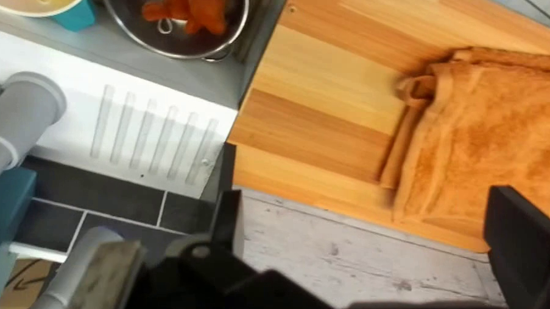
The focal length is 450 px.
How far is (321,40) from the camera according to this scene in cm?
35.0

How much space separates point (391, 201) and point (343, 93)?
5.58 inches

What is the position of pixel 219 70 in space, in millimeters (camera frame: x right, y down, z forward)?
(-53, -81, 429)

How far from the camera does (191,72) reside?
408 mm

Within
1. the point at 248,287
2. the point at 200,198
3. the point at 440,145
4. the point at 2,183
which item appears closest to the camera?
the point at 248,287

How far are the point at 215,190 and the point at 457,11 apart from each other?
0.801ft

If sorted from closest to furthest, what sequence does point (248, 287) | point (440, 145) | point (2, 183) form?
point (248, 287), point (2, 183), point (440, 145)

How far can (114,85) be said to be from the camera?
14.76 inches

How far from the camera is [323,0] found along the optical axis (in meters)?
0.330

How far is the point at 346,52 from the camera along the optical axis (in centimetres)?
35.5

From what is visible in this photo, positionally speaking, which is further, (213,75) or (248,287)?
(213,75)

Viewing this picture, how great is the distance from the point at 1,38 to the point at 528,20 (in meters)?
0.408

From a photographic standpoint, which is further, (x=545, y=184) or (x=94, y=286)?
(x=545, y=184)

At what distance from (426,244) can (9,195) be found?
40.4 cm

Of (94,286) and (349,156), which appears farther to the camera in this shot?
(349,156)

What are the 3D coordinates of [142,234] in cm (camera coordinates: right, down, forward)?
(-11.7, 7.1, 40.3)

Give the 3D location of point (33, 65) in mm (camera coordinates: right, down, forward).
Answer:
(-192, -71, 365)

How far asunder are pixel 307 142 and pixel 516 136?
18.6 centimetres

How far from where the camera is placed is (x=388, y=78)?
0.370 metres

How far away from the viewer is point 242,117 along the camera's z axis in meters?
0.395

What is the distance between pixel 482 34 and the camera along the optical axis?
34.6 centimetres

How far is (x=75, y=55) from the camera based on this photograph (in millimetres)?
360

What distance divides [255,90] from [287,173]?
0.319ft
